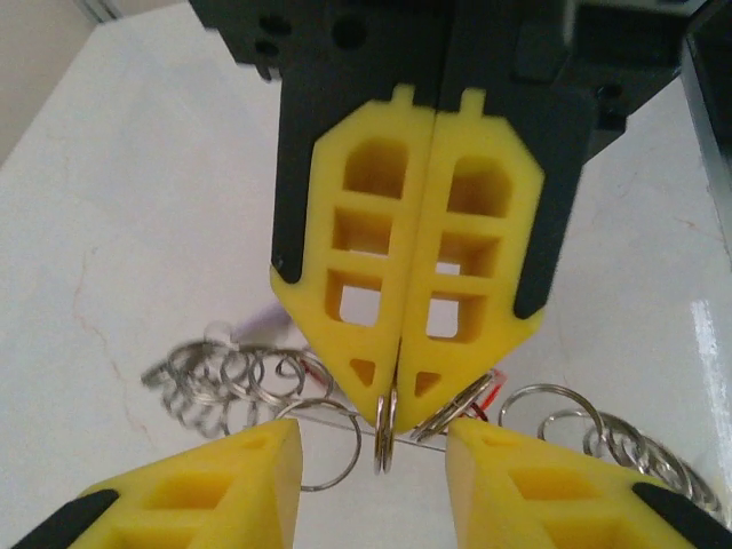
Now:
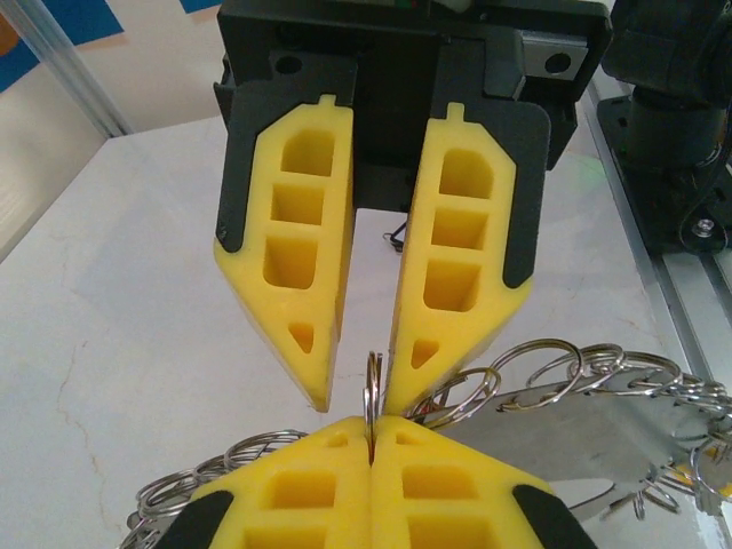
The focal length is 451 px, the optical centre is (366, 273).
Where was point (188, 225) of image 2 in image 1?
[192, 122]
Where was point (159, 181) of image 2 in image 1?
[158, 73]
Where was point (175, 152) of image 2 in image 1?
[173, 40]
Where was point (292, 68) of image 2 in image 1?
moved
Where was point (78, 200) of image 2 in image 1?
[72, 97]
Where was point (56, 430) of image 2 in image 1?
[75, 336]
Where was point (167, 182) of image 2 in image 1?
[167, 74]
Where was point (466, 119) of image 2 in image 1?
moved
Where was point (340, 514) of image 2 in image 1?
on the gripper
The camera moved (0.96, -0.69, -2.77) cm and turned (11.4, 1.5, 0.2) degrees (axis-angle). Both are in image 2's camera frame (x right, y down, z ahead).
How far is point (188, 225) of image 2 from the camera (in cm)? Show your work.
Match in image 1: (192, 122)
Lens distortion: small
Corrected for the turn = (192, 122) rotated by (-11.4, -1.5, -0.2) degrees = (186, 216)
Shift in y = 216 - 225 = -9 px, too small to triangulate
Estimated depth ≈ 50.9 cm
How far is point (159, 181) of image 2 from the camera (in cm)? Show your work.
Match in image 1: (158, 73)
Lens distortion: small
Corrected for the turn = (158, 73) rotated by (-11.4, -1.5, -0.2) degrees = (157, 172)
Shift in y = 172 - 181 = -9 px, too small to triangulate
Estimated depth ≈ 59.9 cm
